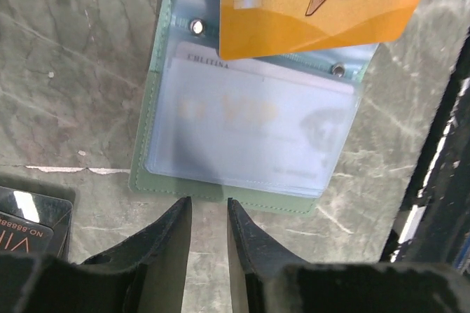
[request] To open up space between the gripper and the sage-green card holder at (163, 175), which way should the gripper move sideways?
[reply] Right
[request] In the photo, does the orange credit card sit to the right or to the left of the fingertips?
[reply] Right
[request] If the sage-green card holder at (163, 175) were slid to the orange credit card, which way would it move in the image, down or up?
[reply] Up
[request] Does a forward move of 5 cm take the gripper's fingertips past the orange credit card? (yes/no)
[reply] Yes
